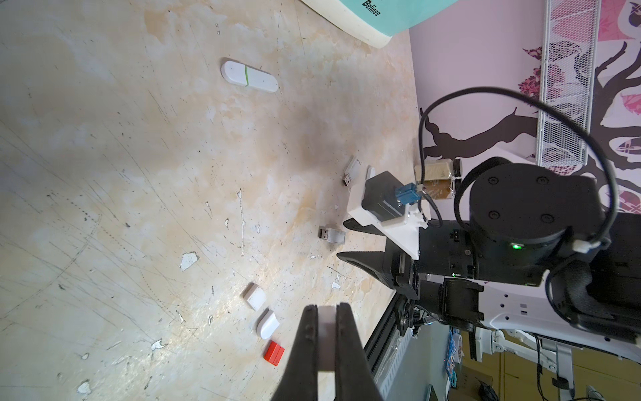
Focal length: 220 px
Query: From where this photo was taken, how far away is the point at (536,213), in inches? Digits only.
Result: 6.0
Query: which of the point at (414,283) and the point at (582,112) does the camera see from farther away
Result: point at (582,112)
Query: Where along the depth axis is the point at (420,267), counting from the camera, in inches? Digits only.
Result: 9.6
